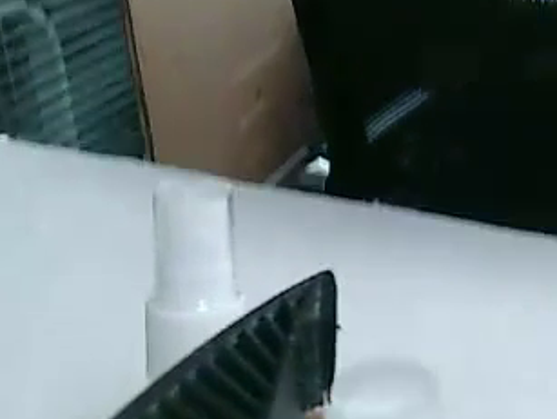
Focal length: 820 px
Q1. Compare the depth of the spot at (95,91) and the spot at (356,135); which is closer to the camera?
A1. spot at (356,135)

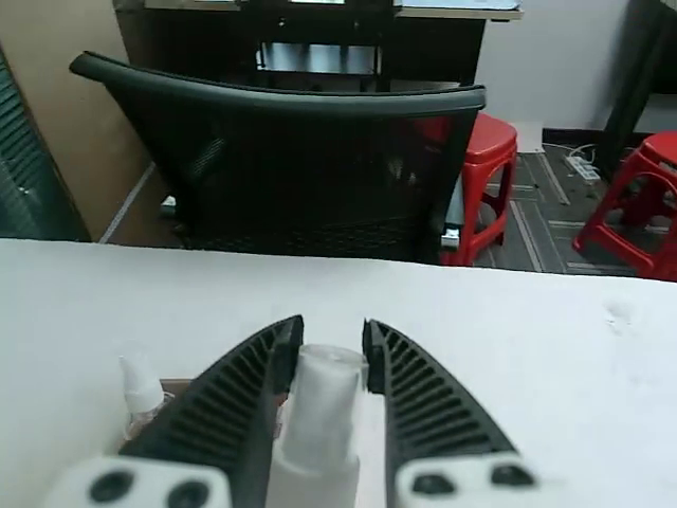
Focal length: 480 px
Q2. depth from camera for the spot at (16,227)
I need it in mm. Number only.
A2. 1076

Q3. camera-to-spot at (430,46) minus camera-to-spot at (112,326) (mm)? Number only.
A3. 1210

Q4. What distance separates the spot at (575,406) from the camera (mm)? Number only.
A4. 444

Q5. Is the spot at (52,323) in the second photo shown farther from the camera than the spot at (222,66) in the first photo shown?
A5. No

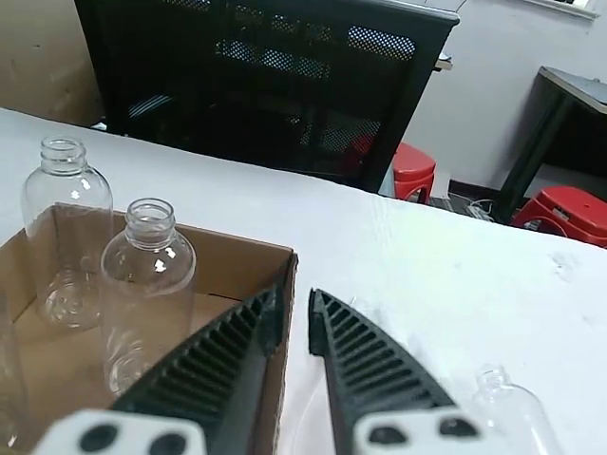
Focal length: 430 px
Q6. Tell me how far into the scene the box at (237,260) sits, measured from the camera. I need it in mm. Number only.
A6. 335

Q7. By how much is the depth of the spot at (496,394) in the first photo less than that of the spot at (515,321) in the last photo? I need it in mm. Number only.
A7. 58

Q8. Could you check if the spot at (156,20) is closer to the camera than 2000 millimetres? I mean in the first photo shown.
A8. Yes

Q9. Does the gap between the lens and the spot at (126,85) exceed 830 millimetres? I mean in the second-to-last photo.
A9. No

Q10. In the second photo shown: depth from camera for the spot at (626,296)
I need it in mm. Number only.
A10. 546

